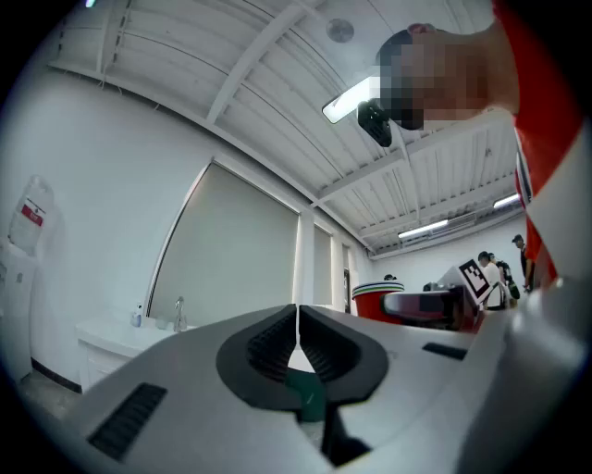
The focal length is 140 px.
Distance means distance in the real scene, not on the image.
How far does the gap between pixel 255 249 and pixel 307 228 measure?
0.914 meters

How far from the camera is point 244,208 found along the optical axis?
159.5cm

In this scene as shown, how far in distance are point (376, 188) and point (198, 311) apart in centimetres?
286.2

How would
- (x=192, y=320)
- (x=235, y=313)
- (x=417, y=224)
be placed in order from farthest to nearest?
(x=417, y=224)
(x=235, y=313)
(x=192, y=320)

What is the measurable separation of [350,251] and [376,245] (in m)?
1.419

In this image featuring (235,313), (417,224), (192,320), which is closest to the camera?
(192,320)

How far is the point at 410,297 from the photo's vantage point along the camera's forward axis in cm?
11.0

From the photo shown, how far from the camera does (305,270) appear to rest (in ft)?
6.013

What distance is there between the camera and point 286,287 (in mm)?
1721

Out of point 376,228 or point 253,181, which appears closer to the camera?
point 253,181

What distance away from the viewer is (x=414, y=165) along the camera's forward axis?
5.078 feet

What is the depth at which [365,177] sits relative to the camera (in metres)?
1.729

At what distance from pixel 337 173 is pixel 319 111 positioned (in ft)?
3.028

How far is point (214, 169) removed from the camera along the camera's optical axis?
1.408 meters

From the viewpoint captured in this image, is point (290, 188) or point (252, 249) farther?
point (290, 188)

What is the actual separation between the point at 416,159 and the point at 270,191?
2155 millimetres

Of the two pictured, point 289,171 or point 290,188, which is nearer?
point 289,171

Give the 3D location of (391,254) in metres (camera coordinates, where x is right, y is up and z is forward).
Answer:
(2.879, -0.540, 3.738)

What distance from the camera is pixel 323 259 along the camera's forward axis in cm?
248.5

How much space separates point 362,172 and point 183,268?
2.344m

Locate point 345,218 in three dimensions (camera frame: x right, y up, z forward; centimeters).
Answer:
(104.4, 39.1, 287.3)

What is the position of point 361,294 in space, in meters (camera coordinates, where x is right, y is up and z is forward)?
(0.079, -0.072, 0.155)

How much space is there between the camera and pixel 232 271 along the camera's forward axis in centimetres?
129.3
